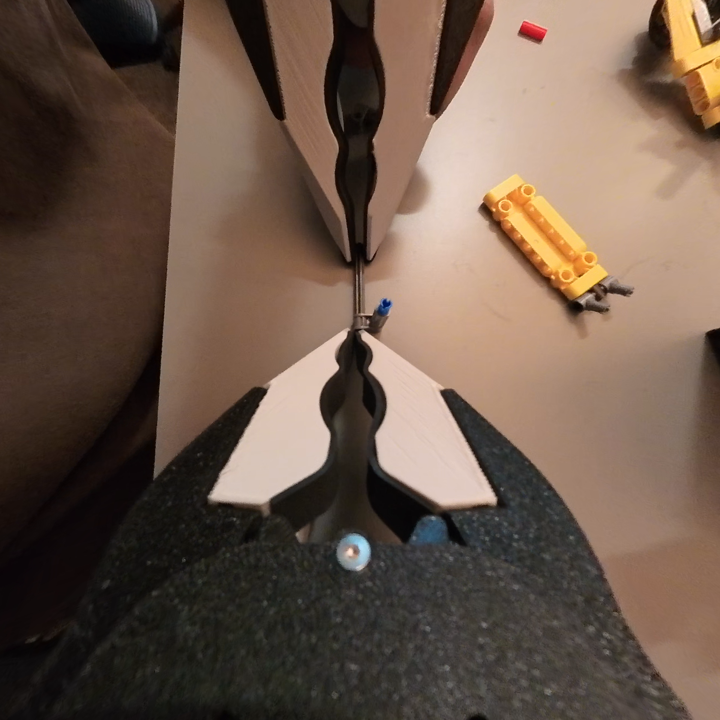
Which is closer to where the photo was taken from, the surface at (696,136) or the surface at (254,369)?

Going with the surface at (254,369).

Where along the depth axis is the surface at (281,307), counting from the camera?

Maybe 15.9 centimeters.

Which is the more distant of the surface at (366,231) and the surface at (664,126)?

The surface at (664,126), by depth.

